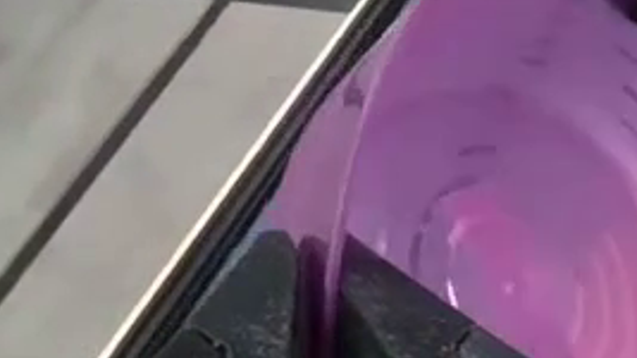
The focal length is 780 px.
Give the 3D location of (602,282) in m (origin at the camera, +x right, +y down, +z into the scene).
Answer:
(0.055, 0.020, 0.159)

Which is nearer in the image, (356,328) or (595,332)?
(356,328)

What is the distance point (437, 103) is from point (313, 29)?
1.96m

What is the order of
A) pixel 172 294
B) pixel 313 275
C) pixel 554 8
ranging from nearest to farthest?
pixel 313 275 < pixel 554 8 < pixel 172 294

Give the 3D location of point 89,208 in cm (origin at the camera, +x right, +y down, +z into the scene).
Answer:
(-59.6, 7.7, 196.1)

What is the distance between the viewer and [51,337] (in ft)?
5.72

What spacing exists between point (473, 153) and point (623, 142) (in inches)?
1.36

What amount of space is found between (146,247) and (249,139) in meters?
0.36

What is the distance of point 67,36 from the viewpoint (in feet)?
8.37

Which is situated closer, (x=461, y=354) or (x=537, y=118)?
(x=461, y=354)

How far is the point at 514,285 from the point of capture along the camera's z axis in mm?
151

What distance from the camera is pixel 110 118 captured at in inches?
85.37

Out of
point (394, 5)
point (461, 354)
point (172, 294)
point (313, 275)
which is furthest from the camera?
point (394, 5)

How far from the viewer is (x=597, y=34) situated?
151 mm

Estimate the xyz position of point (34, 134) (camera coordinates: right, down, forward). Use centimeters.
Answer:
(-86.6, -13.3, 227.3)

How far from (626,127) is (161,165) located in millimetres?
1858

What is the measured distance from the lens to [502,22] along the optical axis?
140 millimetres

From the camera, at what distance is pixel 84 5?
263.3cm

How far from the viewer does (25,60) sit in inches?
100.74

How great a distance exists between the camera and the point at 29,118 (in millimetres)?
2341

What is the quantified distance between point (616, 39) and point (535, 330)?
0.06 m

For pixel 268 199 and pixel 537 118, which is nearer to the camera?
pixel 537 118

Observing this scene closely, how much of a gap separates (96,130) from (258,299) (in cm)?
217.1
